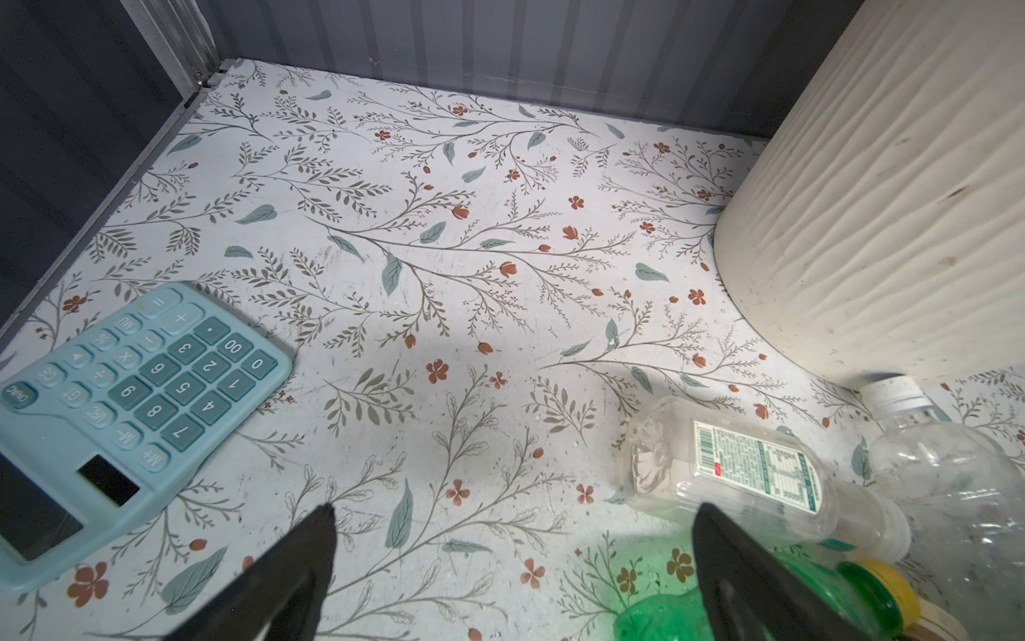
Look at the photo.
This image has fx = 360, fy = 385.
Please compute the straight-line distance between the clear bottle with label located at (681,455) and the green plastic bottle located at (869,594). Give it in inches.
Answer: 4.8
